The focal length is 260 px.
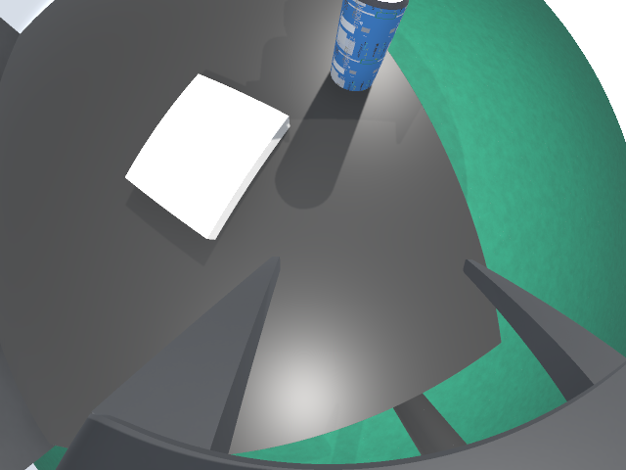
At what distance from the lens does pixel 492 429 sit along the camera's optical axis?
1072 millimetres

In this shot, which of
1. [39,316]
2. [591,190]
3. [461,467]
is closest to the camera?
[461,467]

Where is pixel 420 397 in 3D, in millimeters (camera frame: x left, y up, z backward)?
(-271, -410, -518)

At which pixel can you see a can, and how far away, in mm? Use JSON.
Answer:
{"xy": [364, 40], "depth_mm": 174}

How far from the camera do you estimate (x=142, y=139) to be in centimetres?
25.0

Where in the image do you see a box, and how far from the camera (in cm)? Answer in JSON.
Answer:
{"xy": [206, 153], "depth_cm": 22.7}

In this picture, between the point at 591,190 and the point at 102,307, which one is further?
the point at 591,190

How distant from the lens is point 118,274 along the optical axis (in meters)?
0.241

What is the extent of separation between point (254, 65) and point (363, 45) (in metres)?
0.146

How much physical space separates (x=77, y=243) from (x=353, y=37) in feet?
1.313

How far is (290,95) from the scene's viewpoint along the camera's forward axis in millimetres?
260

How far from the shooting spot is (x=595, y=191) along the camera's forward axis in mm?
1207

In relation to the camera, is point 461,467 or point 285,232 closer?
point 461,467

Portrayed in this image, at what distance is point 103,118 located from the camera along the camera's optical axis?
0.248m

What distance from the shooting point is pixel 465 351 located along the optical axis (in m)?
0.255

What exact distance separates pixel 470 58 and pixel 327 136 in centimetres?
175.3

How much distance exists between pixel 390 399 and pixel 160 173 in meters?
0.355

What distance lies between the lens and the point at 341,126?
260mm

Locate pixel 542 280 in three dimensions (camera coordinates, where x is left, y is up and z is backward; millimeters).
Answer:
(-1442, -286, -1131)
